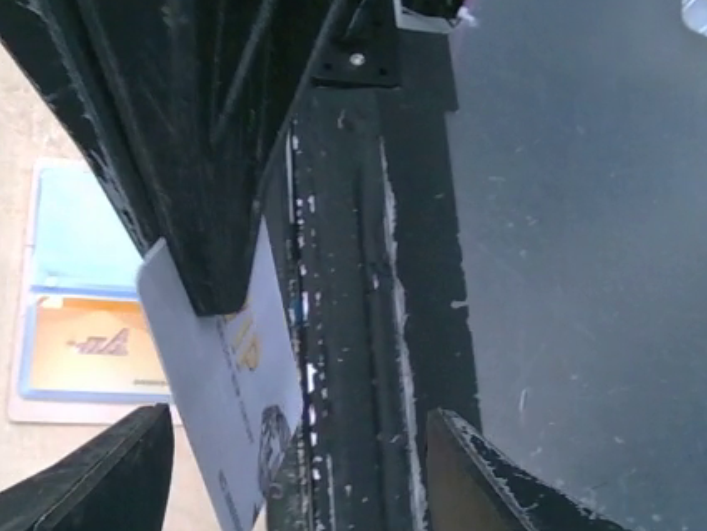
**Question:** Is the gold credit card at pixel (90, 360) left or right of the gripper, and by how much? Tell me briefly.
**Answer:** It comes to 13.0 cm to the left.

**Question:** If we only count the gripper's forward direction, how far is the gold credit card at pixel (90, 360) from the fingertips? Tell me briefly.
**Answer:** 16.7 cm from the fingertips.

